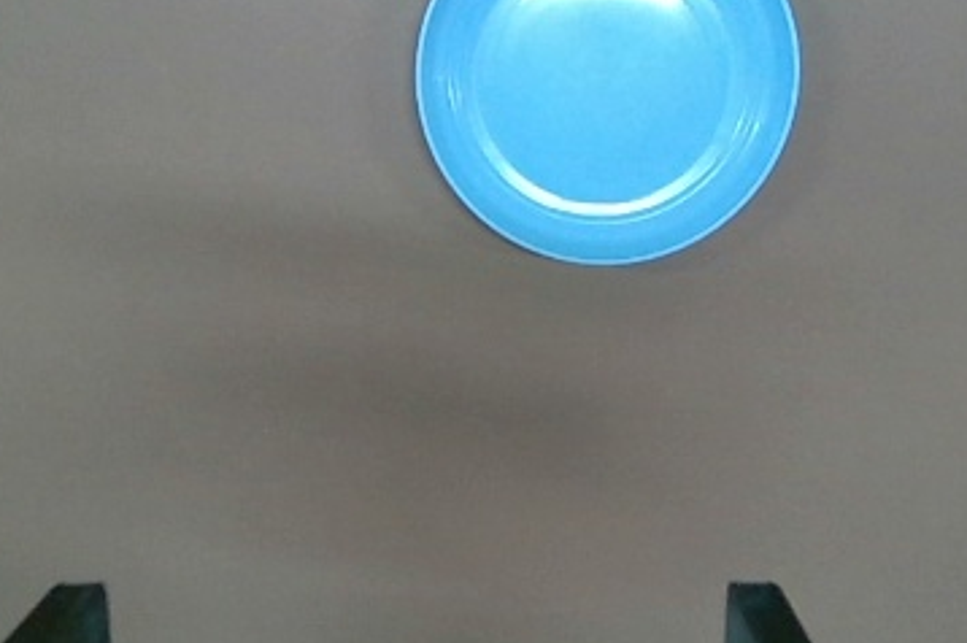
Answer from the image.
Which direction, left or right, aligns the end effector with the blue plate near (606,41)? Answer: Right
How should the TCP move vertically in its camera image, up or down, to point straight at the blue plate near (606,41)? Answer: Up
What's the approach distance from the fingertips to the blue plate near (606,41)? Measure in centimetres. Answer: ~40.0 centimeters
